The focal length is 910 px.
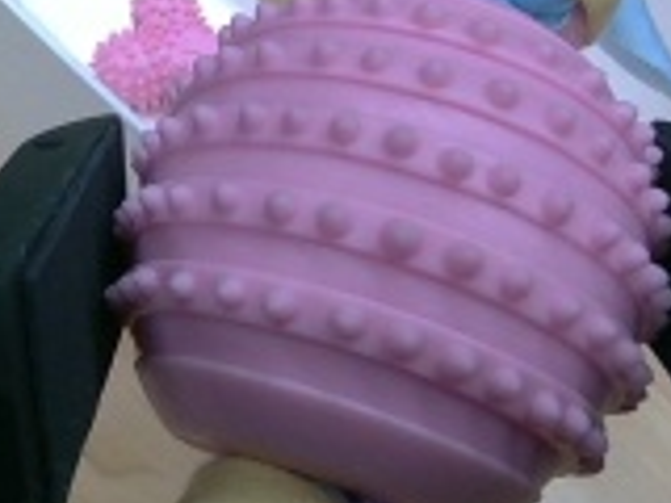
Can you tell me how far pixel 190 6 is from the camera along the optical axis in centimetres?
35.2

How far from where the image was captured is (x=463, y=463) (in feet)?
0.257

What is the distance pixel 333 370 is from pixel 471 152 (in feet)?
0.071

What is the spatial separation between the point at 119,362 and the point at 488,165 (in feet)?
0.846

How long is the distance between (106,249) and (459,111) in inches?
1.50

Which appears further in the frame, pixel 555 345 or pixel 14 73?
pixel 14 73

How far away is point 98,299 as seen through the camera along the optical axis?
3.53 inches

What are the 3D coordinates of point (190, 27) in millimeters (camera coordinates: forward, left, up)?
(346, 56, 87)

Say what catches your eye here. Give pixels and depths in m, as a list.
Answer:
- small pink spiky toy [153,44]: 0.339 m
- pink studded ball toy [396,282]: 0.077 m

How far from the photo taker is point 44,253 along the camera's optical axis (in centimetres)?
7.4

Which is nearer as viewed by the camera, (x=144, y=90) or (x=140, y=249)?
(x=140, y=249)

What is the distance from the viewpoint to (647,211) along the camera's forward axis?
8.9cm

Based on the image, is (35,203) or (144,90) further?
(144,90)

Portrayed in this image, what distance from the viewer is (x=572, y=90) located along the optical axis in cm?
8.3

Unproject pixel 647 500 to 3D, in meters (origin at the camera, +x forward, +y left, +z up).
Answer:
(0.331, -0.109, -0.086)

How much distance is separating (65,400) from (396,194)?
0.110 ft

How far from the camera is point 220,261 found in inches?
3.17

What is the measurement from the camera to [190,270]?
0.080 m
